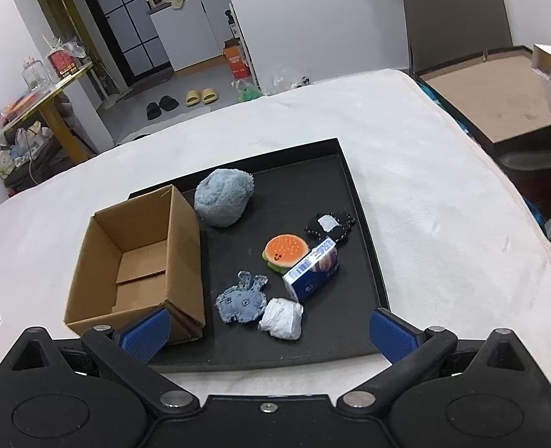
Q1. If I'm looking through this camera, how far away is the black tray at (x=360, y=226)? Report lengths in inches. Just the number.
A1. 15.8

